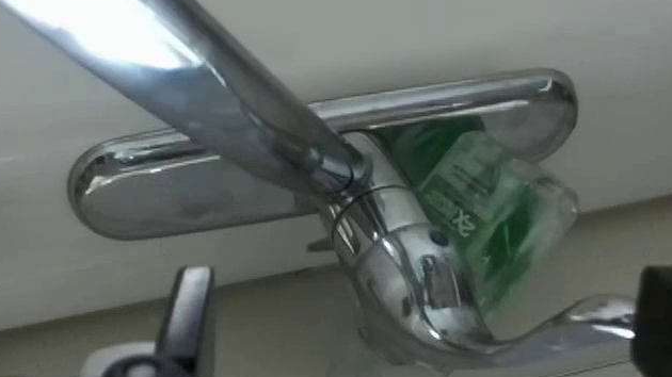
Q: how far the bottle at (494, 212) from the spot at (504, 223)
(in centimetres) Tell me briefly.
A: About 0.6cm.
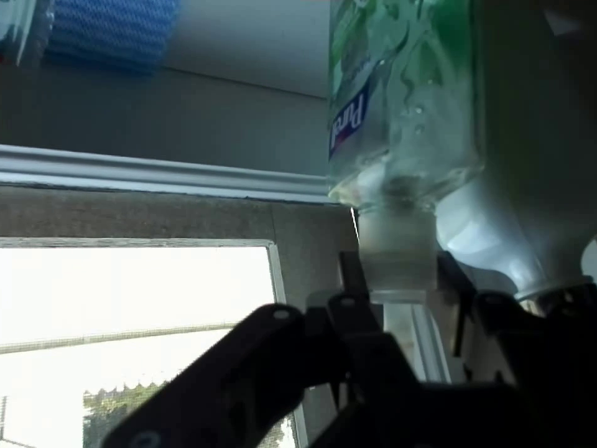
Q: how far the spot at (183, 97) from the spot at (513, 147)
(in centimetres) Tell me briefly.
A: About 16.8cm.
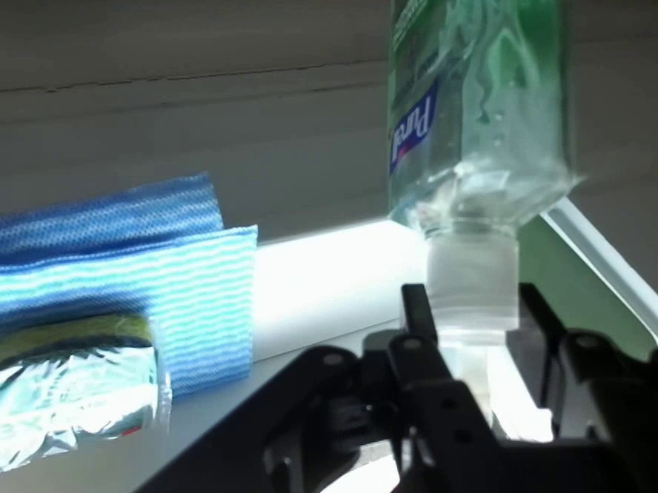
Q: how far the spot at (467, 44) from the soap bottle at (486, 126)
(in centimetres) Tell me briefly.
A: About 2.2cm.
